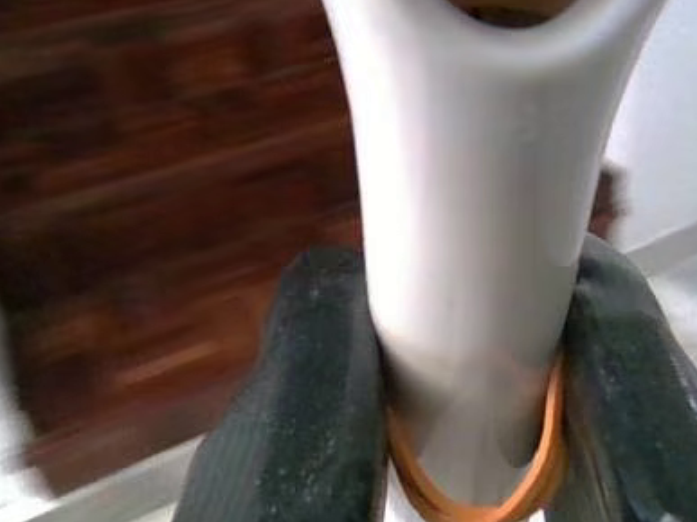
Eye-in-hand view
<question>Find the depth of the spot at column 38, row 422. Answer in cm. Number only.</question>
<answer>91.3</answer>
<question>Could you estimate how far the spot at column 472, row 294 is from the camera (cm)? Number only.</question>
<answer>6.7</answer>
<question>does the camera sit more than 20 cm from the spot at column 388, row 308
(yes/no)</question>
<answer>no</answer>
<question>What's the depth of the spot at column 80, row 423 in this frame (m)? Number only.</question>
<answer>0.913</answer>
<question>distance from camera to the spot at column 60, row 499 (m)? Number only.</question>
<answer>0.935</answer>
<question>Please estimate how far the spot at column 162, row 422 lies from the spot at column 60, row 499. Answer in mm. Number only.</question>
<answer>151</answer>
